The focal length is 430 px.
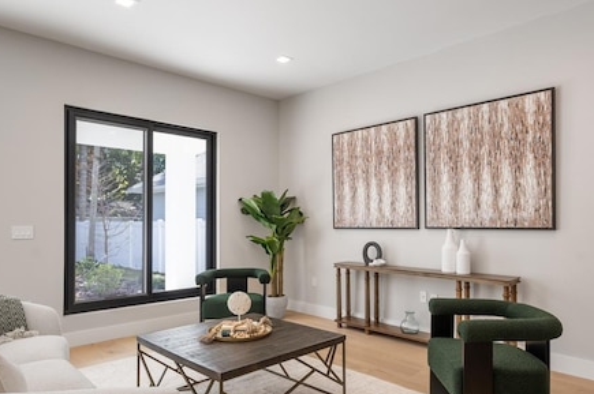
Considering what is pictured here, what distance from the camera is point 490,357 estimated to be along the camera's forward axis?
7.06 feet

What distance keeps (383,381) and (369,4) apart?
2882mm

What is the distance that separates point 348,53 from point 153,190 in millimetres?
2617

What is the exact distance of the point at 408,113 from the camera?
459cm

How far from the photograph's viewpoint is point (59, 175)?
13.3 ft

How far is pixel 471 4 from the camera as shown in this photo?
341cm

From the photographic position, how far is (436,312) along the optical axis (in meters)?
2.74

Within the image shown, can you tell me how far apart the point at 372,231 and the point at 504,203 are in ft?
4.96

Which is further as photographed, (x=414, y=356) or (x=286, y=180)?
(x=286, y=180)

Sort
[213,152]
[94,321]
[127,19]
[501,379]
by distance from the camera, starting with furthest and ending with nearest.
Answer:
[213,152]
[94,321]
[127,19]
[501,379]

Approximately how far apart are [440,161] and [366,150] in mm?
937

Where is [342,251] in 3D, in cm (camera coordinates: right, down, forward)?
(54, 66, 523)

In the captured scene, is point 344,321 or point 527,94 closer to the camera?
point 527,94

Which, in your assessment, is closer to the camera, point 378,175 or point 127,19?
point 127,19

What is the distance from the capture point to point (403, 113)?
4.64 metres

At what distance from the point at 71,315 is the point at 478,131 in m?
4.20

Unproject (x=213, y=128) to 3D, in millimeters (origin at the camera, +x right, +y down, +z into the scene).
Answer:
(-1038, -850, 5337)

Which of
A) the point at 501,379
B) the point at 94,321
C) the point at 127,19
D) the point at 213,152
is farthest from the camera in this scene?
the point at 213,152

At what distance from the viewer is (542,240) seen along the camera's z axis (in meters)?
3.61

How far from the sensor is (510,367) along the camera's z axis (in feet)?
7.23

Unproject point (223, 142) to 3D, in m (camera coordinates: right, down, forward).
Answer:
(-0.93, -0.69, 5.44)

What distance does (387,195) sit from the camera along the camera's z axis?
4729 millimetres

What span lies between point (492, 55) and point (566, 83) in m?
0.70
